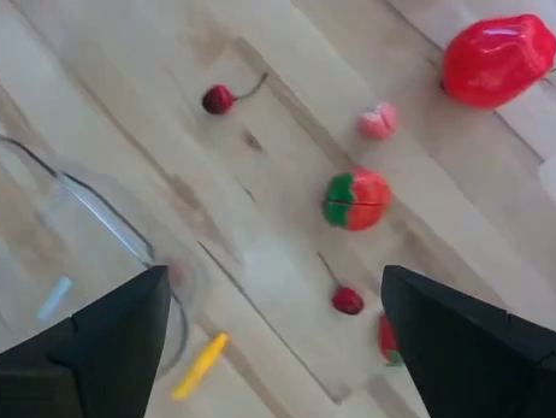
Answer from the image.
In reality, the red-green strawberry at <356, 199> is 4 centimetres wide.
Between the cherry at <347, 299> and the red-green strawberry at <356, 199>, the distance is 8 centimetres.
